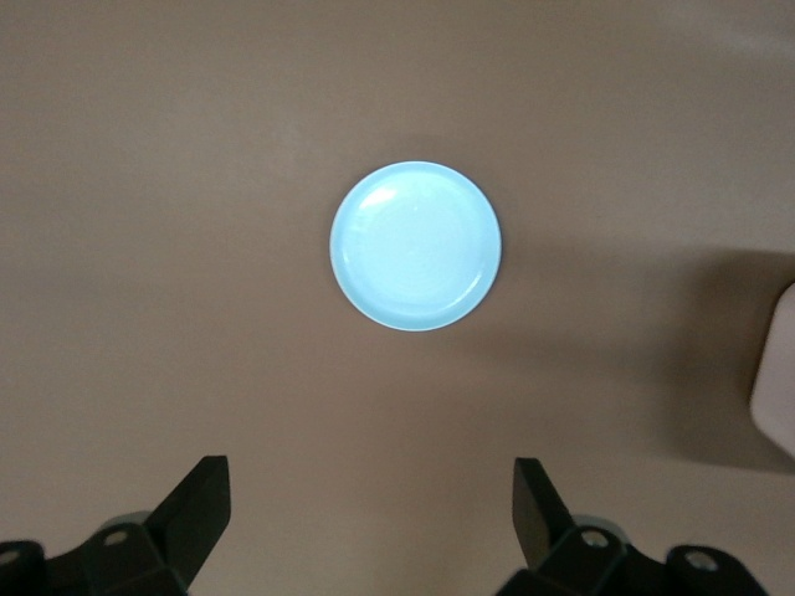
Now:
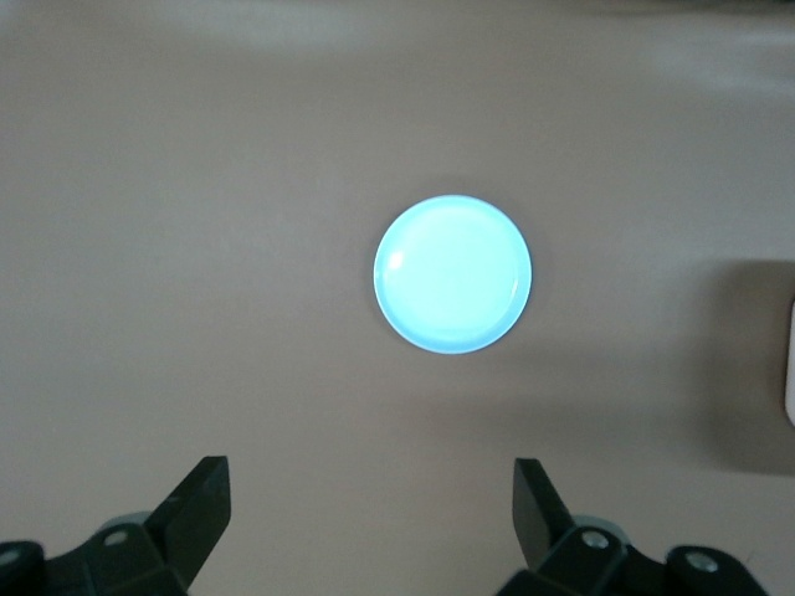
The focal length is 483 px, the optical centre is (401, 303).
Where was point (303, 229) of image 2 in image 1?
[257, 188]
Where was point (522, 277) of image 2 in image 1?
[490, 253]
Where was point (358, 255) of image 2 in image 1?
[315, 220]
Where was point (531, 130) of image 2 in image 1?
[514, 87]
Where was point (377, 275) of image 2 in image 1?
[334, 242]
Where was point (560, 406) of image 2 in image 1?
[521, 389]
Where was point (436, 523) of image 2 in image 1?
[388, 493]
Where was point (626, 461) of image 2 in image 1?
[583, 446]
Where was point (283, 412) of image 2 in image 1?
[237, 379]
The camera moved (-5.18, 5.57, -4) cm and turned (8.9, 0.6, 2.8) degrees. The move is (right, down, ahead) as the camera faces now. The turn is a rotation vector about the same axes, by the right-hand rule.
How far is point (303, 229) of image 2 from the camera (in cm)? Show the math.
Match in image 1: (257, 188)
Lens distortion: small
With the camera's turn undone = (257, 188) rotated by (-8.9, -0.6, -2.8) degrees = (251, 272)
Disparity in x = 251 − 303 = -52 px
Pixels from centre = 251 − 401 = -150 px
Depth = (focal length × move right − pixels from centre × move ahead) ÷ disparity = (483 × (-5.18) − (-150) × (-4)) ÷ (-52) = (-2501.94 − 600) ÷ (-52) = -3101.94 ÷ (-52) = 59.7 cm
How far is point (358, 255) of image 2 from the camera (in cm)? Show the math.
Match in image 1: (315, 220)
Lens distortion: small
With the camera's turn undone = (315, 220) rotated by (-8.9, -0.6, -2.8) degrees = (309, 300)
Disparity in x = 309 − 358 = -49 px
Pixels from centre = 309 − 401 = -92 px
Depth = (focal length × move right − pixels from centre × move ahead) ÷ disparity = (483 × (-5.18) − (-92) × (-4)) ÷ (-49) = (-2501.94 − 368) ÷ (-49) = -2869.94 ÷ (-49) = 58.6 cm
